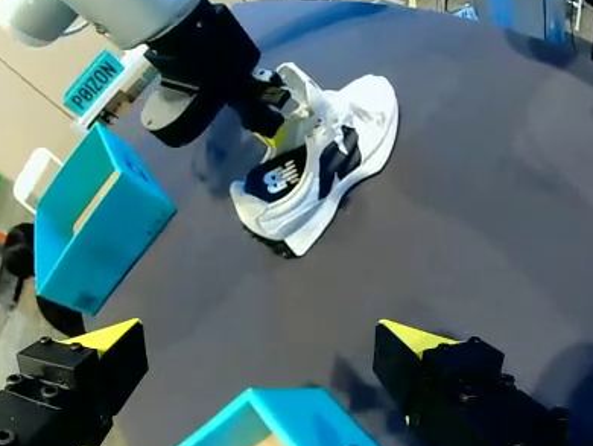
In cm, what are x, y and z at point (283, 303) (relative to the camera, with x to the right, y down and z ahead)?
(-1.5, 10.2, 40.0)

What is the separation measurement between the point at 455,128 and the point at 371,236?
0.19 m

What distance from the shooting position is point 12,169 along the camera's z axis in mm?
1863

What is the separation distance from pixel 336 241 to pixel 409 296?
4.66 inches

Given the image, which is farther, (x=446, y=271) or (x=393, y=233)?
(x=393, y=233)

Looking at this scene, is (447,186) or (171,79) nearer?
(171,79)

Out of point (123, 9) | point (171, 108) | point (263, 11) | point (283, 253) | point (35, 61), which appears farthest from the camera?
point (35, 61)

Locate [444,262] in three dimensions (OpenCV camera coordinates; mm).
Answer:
(167, 46, 333)

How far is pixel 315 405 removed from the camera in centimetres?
27.0

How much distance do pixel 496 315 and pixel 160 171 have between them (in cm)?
68.1

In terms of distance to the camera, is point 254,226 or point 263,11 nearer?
point 254,226

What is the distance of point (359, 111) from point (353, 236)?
0.16 metres

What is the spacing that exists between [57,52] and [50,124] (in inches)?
23.40

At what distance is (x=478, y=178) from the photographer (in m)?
0.35

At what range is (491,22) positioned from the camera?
25.91 inches

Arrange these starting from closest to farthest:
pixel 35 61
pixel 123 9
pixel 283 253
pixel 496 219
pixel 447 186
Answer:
pixel 123 9
pixel 496 219
pixel 447 186
pixel 283 253
pixel 35 61

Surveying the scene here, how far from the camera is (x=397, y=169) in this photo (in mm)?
410

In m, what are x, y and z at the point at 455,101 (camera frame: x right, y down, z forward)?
(0.240, -0.174, 0.411)

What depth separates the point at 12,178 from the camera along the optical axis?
6.234ft

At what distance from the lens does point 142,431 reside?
38.9cm

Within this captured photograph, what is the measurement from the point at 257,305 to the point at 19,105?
2.56 meters

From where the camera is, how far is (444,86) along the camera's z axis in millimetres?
431

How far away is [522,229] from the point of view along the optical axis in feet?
0.99
